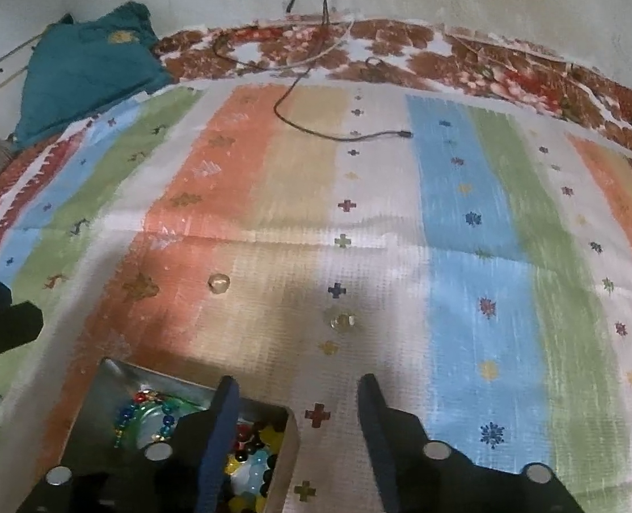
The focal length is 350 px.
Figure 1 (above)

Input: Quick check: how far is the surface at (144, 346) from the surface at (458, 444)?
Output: 10.8 inches.
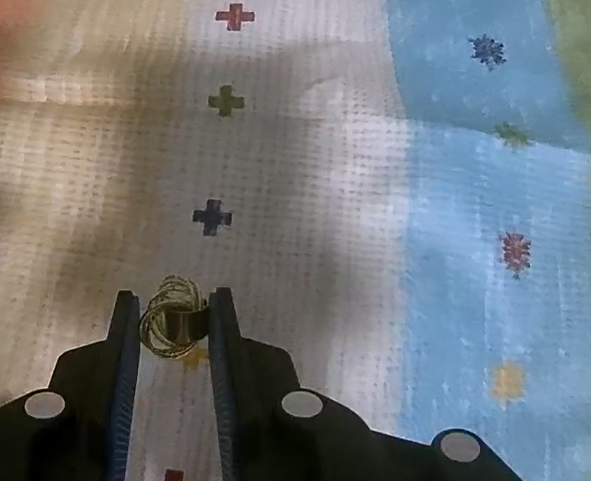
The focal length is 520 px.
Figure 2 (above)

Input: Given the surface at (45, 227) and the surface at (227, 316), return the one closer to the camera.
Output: The surface at (227, 316).
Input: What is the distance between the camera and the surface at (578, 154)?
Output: 9.9 inches.
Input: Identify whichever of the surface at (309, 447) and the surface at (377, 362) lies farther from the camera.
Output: The surface at (377, 362).
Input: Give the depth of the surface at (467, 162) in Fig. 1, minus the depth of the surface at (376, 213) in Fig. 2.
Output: 8.7 inches.
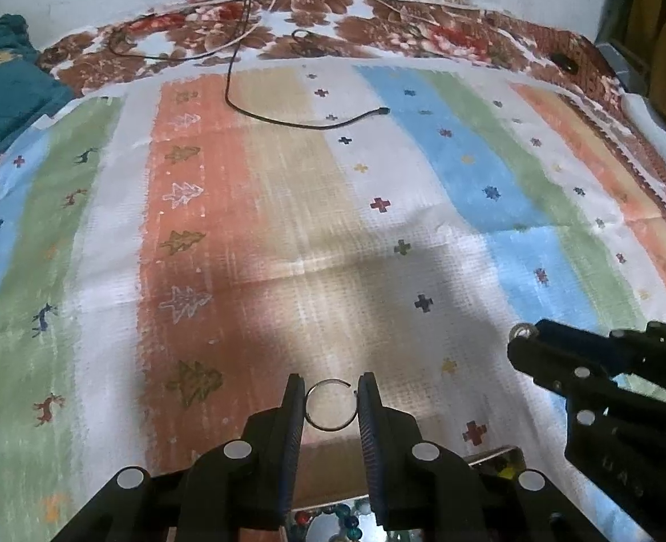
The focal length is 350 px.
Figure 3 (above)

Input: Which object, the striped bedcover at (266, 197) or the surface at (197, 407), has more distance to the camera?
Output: The striped bedcover at (266, 197).
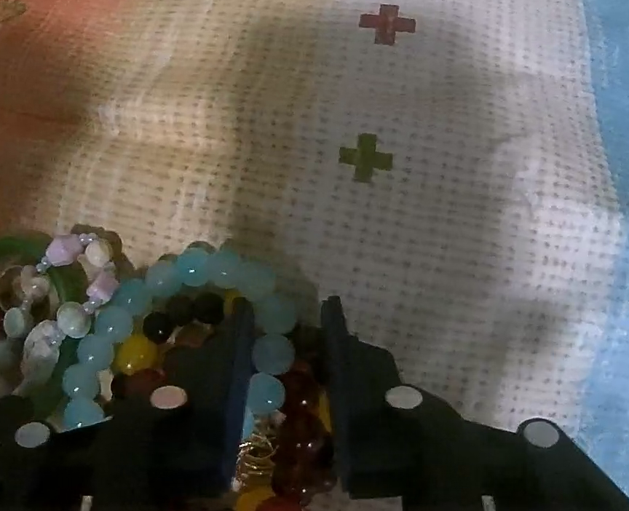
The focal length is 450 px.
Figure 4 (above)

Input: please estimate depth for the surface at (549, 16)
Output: 5.6 inches.
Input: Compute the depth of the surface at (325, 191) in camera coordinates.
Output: 5.3 inches.
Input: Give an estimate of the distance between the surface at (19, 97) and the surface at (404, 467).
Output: 7.5 inches.
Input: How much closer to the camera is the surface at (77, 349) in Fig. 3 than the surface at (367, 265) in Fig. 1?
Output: 3.9 inches.
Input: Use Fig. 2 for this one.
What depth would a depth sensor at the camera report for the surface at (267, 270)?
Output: 8.3 inches.
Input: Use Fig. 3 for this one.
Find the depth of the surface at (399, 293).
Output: 11.5 inches.
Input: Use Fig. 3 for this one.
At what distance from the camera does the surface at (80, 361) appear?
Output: 8.8 inches.
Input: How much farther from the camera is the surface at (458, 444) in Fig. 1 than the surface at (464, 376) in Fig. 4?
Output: 3.7 inches.
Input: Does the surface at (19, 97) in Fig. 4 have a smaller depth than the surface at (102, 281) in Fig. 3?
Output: Yes.
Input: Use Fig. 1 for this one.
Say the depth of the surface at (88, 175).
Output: 18.5 inches.
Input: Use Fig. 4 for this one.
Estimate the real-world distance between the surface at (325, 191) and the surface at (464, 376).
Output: 2.7 inches.
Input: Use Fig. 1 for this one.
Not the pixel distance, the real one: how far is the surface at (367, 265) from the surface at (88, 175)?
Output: 18.2 inches.
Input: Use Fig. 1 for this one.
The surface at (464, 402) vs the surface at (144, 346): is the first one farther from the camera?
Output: No.
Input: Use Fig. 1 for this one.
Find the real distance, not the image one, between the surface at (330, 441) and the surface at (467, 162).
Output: 15.7 inches.
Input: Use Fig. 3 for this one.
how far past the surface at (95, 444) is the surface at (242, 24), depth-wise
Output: 15.7 inches.
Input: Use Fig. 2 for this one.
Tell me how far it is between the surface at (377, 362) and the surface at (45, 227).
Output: 6.0 inches.
